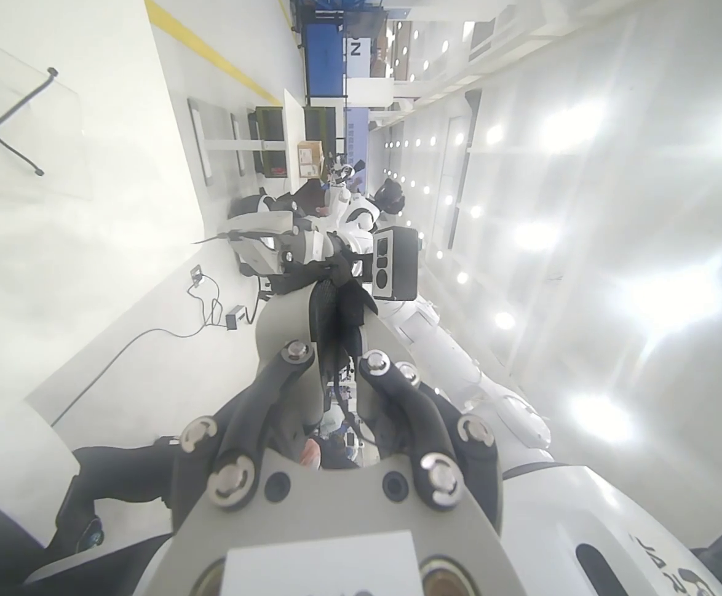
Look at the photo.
Input: Is pixel (x=485, y=211) in front of pixel (x=636, y=81), as seen from the camera? Yes or no?
Output: No.
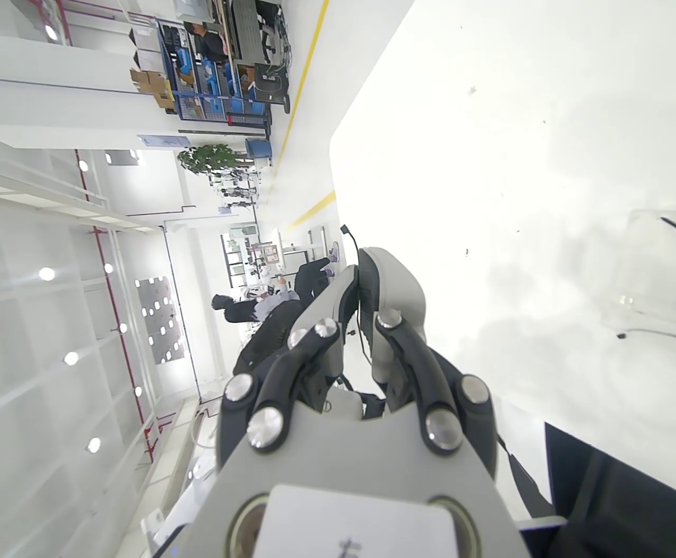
Input: Is pixel (x=274, y=105) in front of pixel (x=420, y=198), as seen from the camera? Yes or no?
Output: No.
